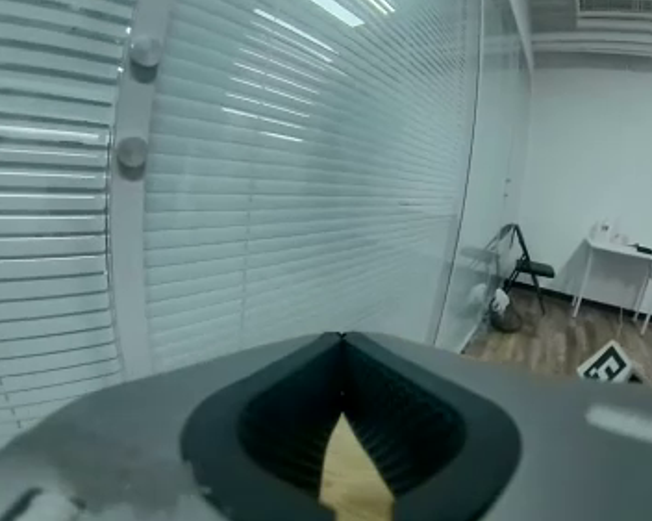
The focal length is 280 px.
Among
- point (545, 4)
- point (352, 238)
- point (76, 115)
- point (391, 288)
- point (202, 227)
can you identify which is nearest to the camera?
point (76, 115)

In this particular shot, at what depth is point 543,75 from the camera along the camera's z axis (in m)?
2.069

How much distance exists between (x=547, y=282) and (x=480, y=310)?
54.66 inches

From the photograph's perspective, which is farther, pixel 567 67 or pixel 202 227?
pixel 567 67

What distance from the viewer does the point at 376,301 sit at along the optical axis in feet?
2.348

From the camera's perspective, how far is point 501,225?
188.3 cm

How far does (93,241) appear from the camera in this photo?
238mm

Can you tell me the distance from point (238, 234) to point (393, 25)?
1.741 ft

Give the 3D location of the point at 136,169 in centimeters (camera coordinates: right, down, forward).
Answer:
(-19.6, -8.3, 24.3)

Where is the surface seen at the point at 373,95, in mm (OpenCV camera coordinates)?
(92, -313, 467)

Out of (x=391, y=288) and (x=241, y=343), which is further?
(x=391, y=288)

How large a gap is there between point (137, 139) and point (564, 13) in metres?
3.708

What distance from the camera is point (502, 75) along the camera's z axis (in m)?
1.143

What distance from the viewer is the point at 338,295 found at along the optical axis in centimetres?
58.0

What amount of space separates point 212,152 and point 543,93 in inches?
135.12

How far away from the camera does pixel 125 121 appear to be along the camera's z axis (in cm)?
21.6

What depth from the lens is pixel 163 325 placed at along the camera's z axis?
33.0 cm

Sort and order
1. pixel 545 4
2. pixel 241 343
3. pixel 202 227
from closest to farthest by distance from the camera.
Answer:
pixel 202 227 → pixel 241 343 → pixel 545 4

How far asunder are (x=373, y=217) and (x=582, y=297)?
3.221 m

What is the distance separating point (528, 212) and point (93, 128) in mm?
3375

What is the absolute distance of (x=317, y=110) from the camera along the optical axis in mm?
388

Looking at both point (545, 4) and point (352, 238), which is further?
point (545, 4)

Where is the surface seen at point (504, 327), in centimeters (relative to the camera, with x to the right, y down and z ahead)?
(138.7, 58.2, 203.1)
